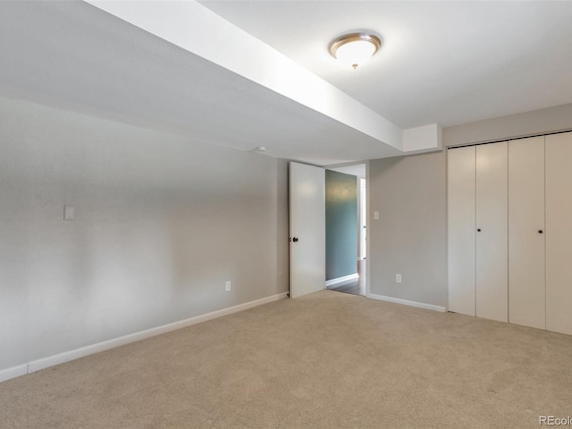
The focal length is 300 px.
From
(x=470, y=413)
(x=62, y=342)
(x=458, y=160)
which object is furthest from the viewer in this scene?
(x=458, y=160)

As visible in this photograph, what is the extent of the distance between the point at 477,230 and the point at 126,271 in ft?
13.1

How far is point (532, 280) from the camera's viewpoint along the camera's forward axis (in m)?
3.35

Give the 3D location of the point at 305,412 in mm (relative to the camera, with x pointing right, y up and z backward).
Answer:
(122, -1238, -1881)

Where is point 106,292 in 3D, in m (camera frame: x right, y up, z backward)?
(-1.68, -0.73, -2.78)

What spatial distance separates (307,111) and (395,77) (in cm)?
77

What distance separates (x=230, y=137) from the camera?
11.0 feet

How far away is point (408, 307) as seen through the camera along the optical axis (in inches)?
161

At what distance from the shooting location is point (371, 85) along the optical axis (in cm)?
261

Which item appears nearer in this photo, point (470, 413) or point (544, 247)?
point (470, 413)

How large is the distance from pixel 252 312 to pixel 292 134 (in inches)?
89.7

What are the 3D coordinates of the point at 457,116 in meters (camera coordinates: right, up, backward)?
(1.95, 1.12, -3.45)

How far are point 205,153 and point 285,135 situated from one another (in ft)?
3.43

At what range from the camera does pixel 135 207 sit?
2.99m

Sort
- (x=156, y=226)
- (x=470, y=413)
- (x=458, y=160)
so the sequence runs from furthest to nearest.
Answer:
1. (x=458, y=160)
2. (x=156, y=226)
3. (x=470, y=413)

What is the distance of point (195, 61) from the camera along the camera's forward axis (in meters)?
1.68

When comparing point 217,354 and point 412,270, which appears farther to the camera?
point 412,270

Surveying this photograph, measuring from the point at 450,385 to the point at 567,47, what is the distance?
248cm

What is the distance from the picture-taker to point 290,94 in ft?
7.18

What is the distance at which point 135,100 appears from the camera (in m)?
2.27

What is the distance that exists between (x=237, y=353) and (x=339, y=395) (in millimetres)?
1014

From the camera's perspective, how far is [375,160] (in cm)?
459
